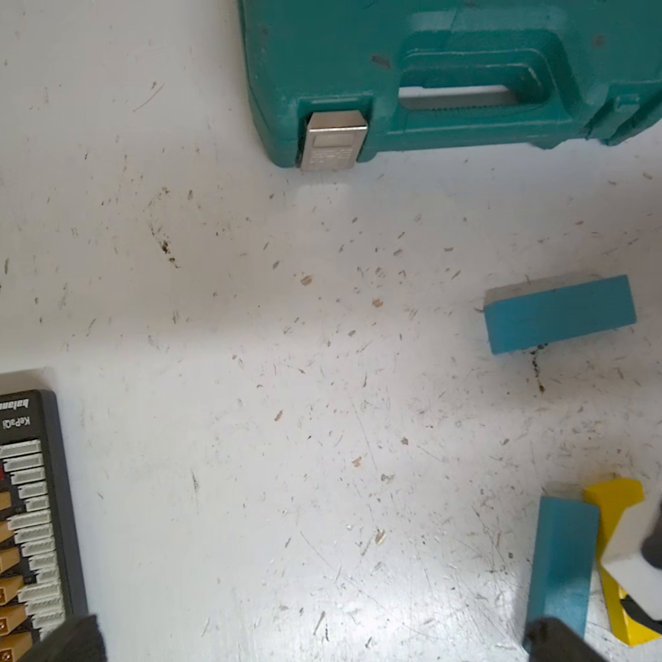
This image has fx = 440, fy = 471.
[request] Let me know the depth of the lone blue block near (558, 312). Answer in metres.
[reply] Close to 0.269 metres.
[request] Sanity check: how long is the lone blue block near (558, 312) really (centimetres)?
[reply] It's about 9.3 centimetres long.
